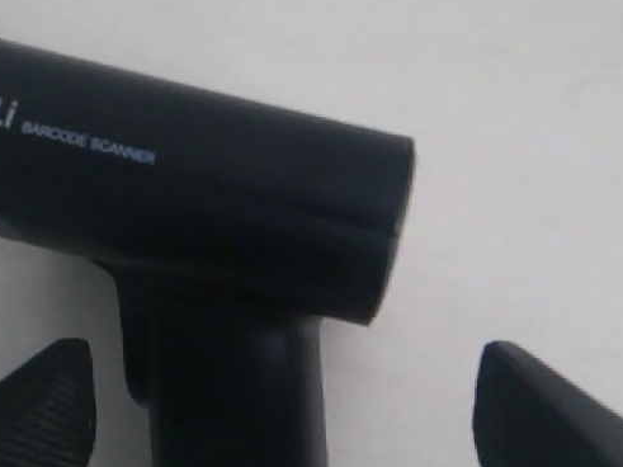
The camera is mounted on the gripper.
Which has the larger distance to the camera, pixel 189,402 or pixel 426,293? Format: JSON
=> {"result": "pixel 426,293"}
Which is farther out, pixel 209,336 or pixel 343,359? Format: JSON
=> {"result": "pixel 343,359"}
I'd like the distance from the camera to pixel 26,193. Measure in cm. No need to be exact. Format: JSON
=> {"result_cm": 11}
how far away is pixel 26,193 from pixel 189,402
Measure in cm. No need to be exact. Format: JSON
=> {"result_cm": 5}
